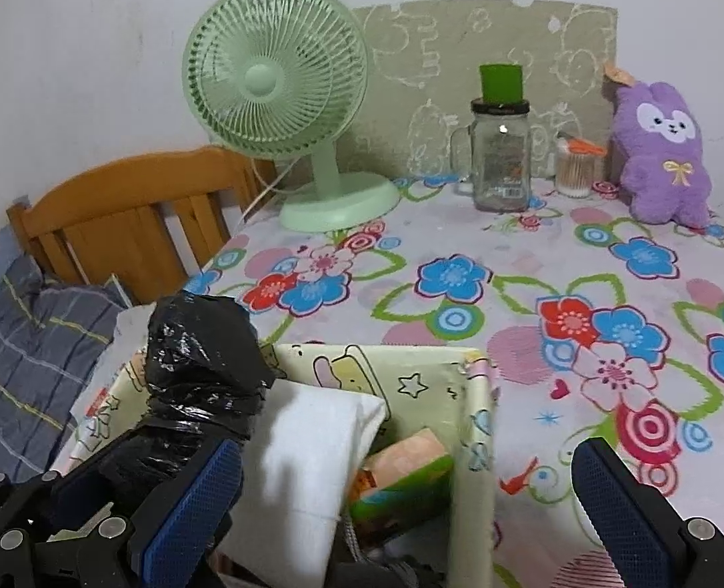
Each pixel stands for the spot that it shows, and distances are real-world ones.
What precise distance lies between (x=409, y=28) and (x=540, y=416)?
1.792ft

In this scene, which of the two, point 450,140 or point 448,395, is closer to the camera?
point 448,395

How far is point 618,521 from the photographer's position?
0.228 ft

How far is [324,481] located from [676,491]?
0.21m

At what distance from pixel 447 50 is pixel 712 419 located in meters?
0.56

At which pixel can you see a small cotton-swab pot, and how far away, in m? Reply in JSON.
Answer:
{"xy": [576, 172], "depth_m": 0.493}

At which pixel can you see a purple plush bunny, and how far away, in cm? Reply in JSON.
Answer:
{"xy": [663, 149], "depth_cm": 39.6}

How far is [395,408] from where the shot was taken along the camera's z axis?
0.643ft

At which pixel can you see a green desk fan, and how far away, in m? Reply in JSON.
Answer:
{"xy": [289, 89], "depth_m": 0.389}

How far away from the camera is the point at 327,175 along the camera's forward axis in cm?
55.3

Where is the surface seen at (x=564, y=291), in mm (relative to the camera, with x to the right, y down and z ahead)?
(187, -5, 349)

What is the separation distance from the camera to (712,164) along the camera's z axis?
0.47 m

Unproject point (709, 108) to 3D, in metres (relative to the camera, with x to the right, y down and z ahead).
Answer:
(0.527, -0.311, 0.421)

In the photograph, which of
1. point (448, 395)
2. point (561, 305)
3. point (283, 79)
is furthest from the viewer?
point (283, 79)

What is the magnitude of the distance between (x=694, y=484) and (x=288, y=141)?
0.49 meters

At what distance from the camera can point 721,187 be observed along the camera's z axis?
0.48m

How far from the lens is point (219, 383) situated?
144 millimetres

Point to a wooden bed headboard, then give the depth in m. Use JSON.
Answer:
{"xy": [129, 216], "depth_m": 0.804}

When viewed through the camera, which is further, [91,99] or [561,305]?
[91,99]

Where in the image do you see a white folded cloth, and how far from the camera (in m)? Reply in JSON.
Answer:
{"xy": [309, 468], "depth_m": 0.149}

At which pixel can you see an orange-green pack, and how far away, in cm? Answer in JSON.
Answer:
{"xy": [401, 475], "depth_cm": 16.8}

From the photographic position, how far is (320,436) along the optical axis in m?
0.15

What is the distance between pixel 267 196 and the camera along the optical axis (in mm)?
683
